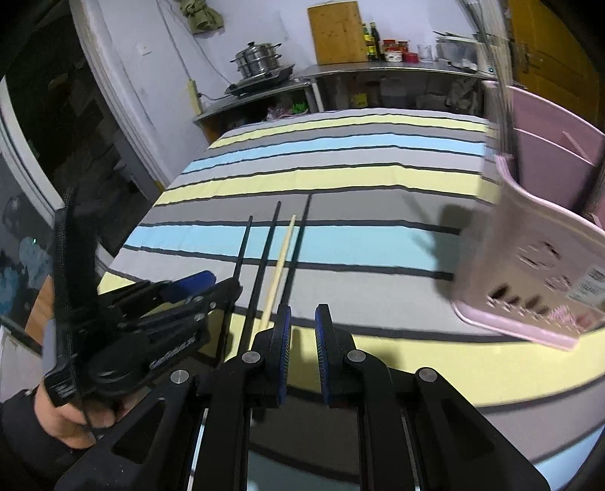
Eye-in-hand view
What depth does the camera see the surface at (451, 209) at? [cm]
19.5 centimeters.
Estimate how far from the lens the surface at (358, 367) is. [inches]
2.8 inches.
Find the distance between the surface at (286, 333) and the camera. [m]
0.098 meters.
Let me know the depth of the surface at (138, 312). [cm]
16.1 centimeters.
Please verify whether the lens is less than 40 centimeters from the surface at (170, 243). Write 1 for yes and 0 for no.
1
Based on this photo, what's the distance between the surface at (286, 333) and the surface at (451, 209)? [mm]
201 millimeters.
